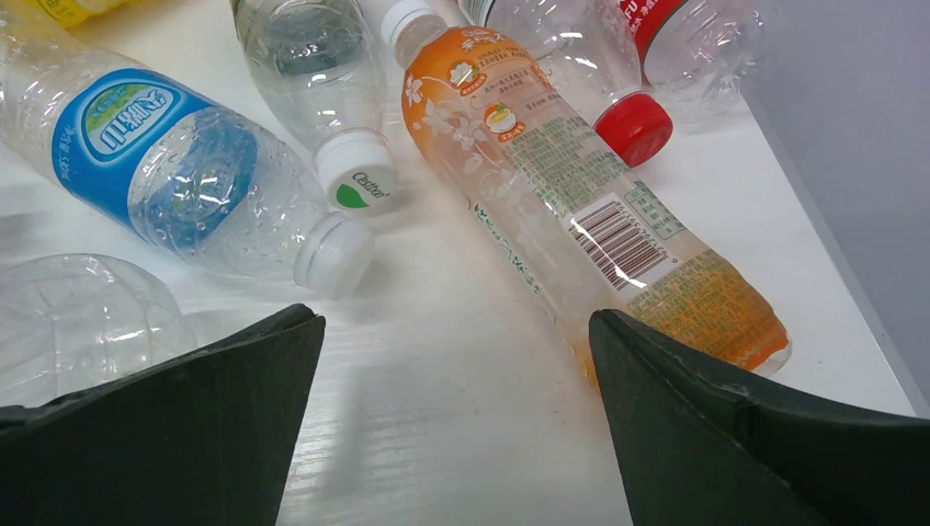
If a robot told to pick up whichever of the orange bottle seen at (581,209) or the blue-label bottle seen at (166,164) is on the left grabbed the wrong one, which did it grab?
the orange bottle
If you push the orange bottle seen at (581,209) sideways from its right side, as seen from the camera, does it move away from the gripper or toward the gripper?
toward the gripper
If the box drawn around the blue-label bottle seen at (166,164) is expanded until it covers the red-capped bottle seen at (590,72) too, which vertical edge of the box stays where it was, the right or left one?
left
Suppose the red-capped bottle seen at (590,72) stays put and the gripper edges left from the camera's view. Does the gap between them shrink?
no
